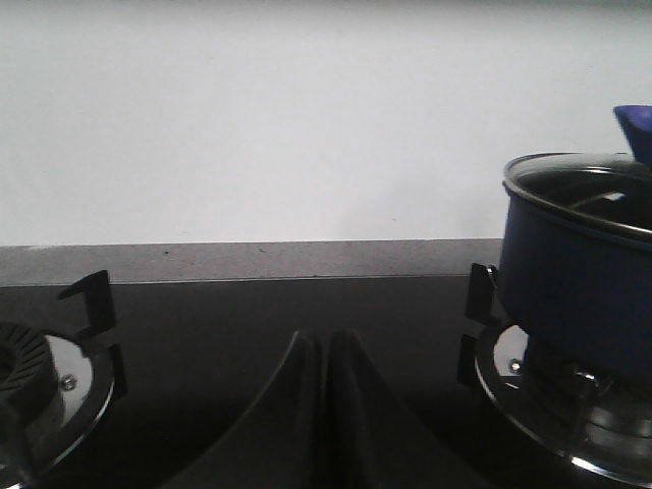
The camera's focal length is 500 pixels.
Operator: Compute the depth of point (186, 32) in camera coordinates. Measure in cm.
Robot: Point (186, 32) sits about 48.2cm away.
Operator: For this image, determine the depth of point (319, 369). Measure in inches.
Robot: Close to 3.7in.
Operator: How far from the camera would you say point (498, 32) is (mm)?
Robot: Approximately 517mm.
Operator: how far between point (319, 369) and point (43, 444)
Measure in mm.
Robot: It comes to 267mm.
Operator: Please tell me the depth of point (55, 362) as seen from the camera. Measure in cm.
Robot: Looks like 35.3cm.
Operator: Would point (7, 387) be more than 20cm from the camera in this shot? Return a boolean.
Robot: True
